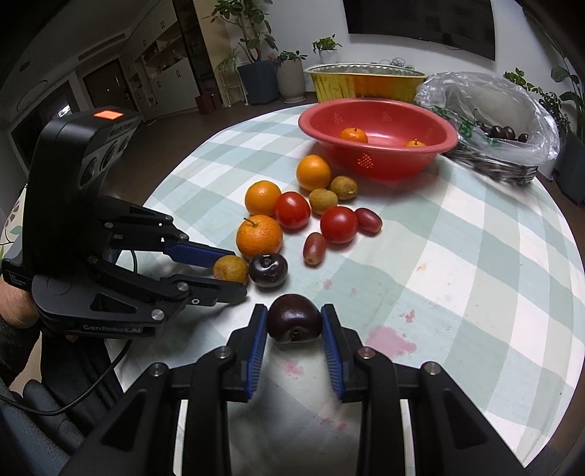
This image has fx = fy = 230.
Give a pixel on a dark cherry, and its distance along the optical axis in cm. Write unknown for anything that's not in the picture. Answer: <294, 319>, 10.7 cm
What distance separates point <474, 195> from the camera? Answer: The depth is 19.7 cm.
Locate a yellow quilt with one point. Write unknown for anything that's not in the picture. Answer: unknown
